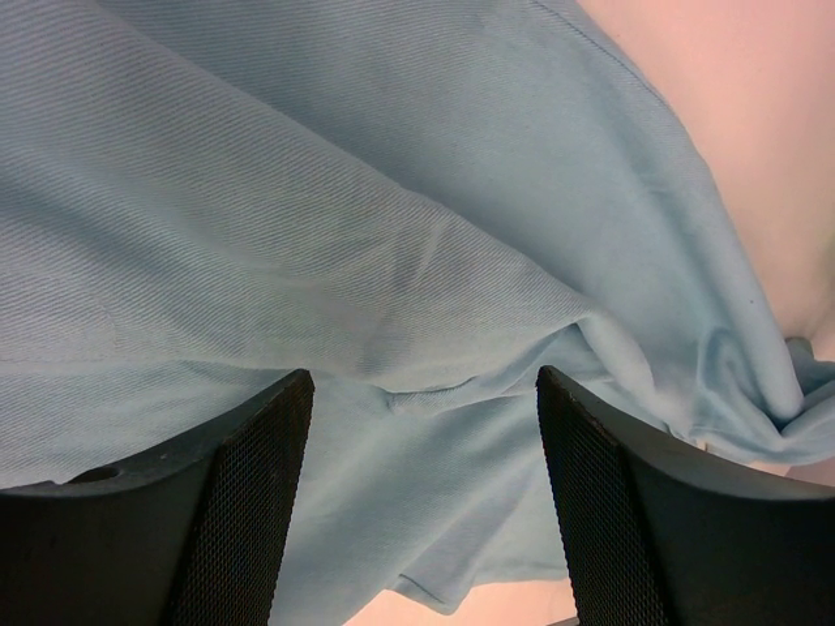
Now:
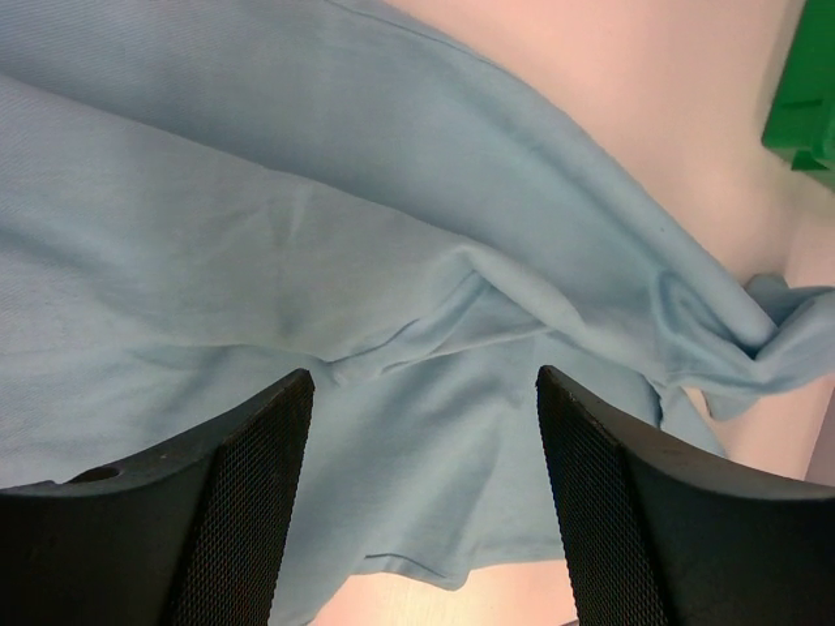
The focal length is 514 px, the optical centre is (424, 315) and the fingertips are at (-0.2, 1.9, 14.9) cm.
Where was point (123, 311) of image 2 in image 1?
[191, 327]
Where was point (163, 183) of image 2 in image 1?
[286, 193]
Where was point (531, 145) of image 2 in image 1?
[656, 189]
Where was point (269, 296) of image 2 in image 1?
[364, 332]
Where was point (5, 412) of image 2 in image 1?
[23, 418]
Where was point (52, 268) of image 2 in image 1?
[118, 269]
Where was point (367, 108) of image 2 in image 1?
[505, 116]
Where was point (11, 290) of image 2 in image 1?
[63, 290]
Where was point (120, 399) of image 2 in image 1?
[157, 411]
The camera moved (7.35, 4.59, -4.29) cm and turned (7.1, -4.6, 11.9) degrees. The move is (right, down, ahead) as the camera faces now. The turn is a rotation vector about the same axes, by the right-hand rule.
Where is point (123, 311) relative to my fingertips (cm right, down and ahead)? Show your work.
Match in image 1: (191, 327)
Lens distortion: small
With the camera's turn undone = (191, 327) rotated by (-7.1, 4.6, -11.9) degrees = (249, 433)
Parallax in x = 249 − 123 = 126 px
Pixels from centre = 249 − 424 = -175 px
Depth = (focal length × move right − pixels from centre × move ahead) / parallax = (514 × 7.35 − (-175) × (-4.29)) / 126 = (3777.9 − 750.75) / 126 = 3027.15 / 126 = 24.0 cm
Right of the camera ≈ -14.3 cm
Down from the camera ≈ -0.2 cm
Offset = (right, down, depth) − fingertips = (-14.3, -0.2, 24.0) − (-0.2, 1.9, 14.9) = (-14.1, -2.1, 9.1) cm
Between the fingers? no
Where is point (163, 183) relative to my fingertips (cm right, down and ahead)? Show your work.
Match in image 1: (286, 193)
Lens distortion: small
With the camera's turn undone = (286, 193) rotated by (-7.1, 4.6, -11.9) degrees = (316, 285)
Parallax in x = 316 − 163 = 153 px
Pixels from centre = 316 − 424 = -108 px
Depth = (focal length × move right − pixels from centre × move ahead) / parallax = (514 × 7.35 − (-108) × (-4.29)) / 153 = (3777.9 − 463.32) / 153 = 3314.58 / 153 = 21.7 cm
Right of the camera ≈ -11.2 cm
Down from the camera ≈ -5.6 cm
Offset = (right, down, depth) − fingertips = (-11.2, -5.6, 21.7) − (-0.2, 1.9, 14.9) = (-11.0, -7.5, 6.8) cm
Between the fingers? no
